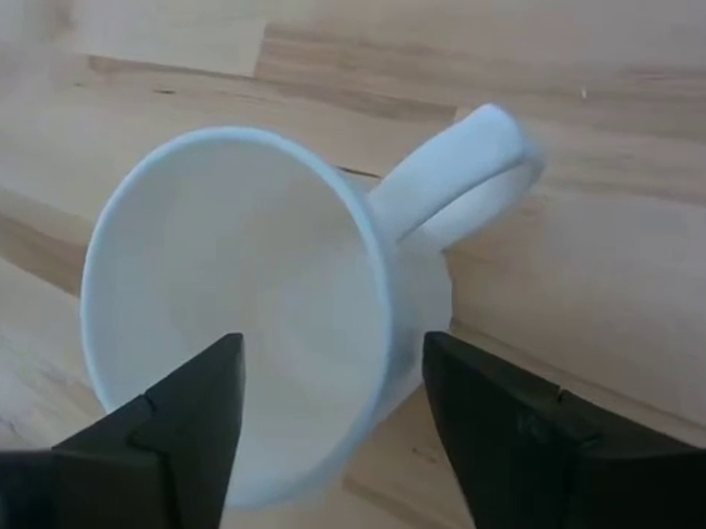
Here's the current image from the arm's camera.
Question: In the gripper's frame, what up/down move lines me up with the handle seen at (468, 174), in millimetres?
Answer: Up by 38 mm

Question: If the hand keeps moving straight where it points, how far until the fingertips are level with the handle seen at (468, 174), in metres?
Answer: 0.008 m

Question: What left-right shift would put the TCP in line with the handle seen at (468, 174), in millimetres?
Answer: Right by 28 mm

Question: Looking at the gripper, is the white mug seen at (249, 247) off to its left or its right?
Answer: Left

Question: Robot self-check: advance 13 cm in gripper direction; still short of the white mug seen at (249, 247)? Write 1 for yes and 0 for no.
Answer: 0

